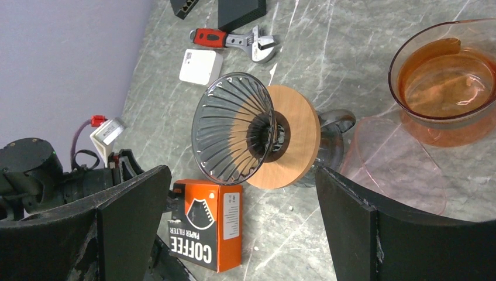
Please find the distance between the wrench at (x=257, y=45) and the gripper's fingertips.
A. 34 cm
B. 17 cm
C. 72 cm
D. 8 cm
A
